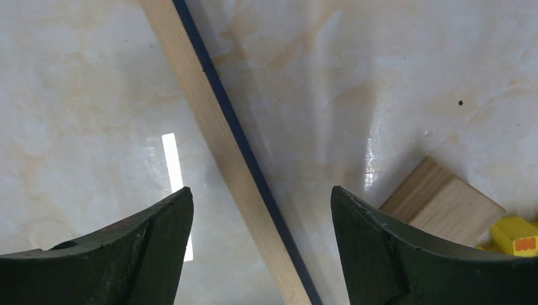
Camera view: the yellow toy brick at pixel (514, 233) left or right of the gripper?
Right
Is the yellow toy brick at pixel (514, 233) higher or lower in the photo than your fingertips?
Lower
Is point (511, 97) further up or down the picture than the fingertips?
Up
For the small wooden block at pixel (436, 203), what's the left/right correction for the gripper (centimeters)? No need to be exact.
8 cm right
